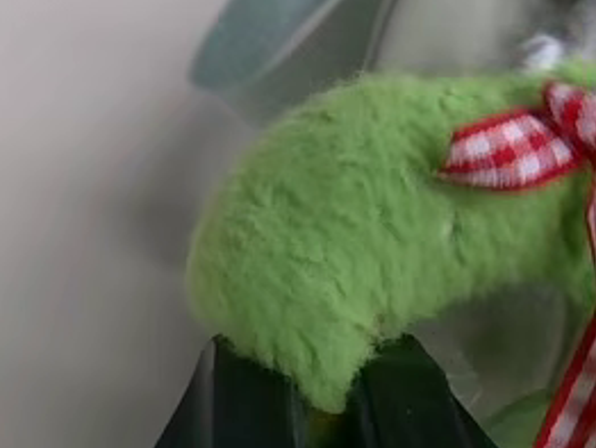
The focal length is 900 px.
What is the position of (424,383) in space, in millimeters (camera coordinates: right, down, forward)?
(11, 14, 79)

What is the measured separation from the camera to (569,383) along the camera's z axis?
8.5 centimetres

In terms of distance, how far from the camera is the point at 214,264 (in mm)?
83

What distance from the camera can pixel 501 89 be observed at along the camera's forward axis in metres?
0.09

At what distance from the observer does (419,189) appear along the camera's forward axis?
8.4 centimetres

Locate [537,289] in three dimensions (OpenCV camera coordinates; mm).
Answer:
(23, 7, 89)

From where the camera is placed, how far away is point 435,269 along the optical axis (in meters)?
0.08

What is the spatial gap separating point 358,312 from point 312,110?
2.0cm

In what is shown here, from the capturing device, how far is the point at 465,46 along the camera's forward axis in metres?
0.12

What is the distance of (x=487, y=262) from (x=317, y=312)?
18mm

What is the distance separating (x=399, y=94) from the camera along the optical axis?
86 millimetres

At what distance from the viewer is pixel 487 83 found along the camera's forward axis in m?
0.09

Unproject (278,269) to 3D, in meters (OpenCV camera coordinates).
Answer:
(-0.002, 0.004, 0.081)

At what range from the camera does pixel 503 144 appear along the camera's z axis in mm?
84
